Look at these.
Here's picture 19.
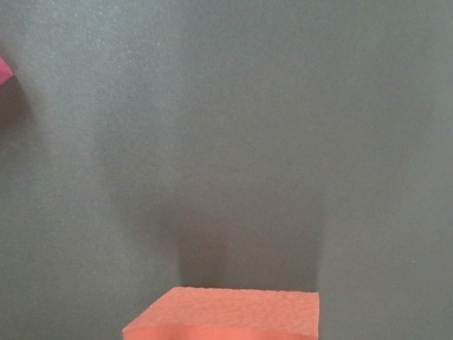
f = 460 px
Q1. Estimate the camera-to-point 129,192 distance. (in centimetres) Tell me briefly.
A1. It's about 20.0 centimeters away.

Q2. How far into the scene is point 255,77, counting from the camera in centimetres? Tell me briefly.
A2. Point 255,77 sits about 20.0 centimeters away.

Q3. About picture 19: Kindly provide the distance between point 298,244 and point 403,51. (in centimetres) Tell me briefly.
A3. About 9.8 centimeters, straight-line.

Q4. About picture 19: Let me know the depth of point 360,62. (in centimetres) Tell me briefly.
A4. Close to 20.2 centimeters.

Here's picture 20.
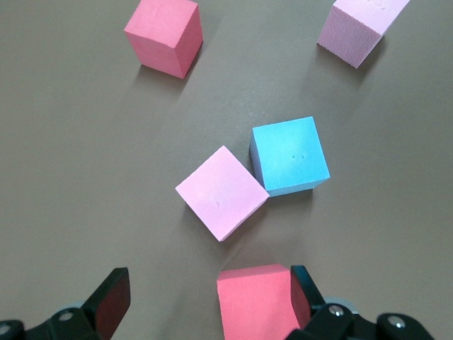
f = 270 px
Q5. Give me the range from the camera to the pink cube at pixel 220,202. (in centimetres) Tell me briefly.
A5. I'd say 24.2 centimeters.

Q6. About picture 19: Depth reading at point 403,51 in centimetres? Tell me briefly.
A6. It's 20.3 centimeters away.

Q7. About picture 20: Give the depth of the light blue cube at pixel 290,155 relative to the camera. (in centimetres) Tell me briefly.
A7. Its depth is about 24.9 centimeters.

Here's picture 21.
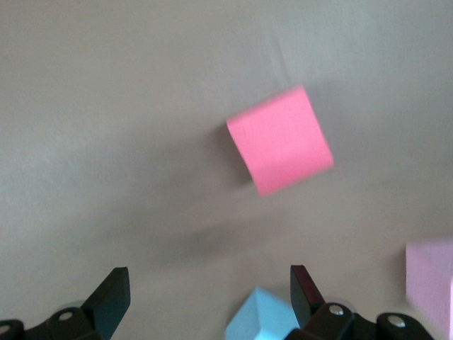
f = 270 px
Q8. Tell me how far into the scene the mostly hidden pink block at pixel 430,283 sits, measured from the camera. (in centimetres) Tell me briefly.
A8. It's roughly 24.5 centimeters from the lens.

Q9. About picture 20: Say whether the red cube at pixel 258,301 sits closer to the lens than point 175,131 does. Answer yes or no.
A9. yes

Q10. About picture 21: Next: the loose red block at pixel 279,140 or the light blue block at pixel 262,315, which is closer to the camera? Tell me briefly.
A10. Looks like the loose red block.

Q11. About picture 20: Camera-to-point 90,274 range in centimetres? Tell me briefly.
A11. Roughly 28.7 centimeters from the viewpoint.

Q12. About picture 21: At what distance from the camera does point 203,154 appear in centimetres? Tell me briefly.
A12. It's 25.7 centimeters away.

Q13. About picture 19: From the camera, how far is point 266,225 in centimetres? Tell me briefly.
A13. Point 266,225 sits about 20.5 centimeters away.

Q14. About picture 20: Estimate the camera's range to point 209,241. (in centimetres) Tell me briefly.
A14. The depth is 29.2 centimeters.

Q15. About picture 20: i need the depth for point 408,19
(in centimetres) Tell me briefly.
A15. I'd say 34.6 centimeters.

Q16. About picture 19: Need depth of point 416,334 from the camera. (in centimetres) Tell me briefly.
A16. I'd say 21.1 centimeters.

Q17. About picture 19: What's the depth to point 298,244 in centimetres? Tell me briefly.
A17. 20.6 centimeters from the camera.

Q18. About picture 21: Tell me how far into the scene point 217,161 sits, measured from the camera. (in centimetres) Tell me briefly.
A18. Somewhere near 25.8 centimeters.

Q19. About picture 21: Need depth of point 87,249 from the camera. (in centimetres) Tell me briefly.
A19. Maybe 28.1 centimeters.

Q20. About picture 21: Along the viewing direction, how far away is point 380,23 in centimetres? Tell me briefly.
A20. I'd say 23.0 centimeters.

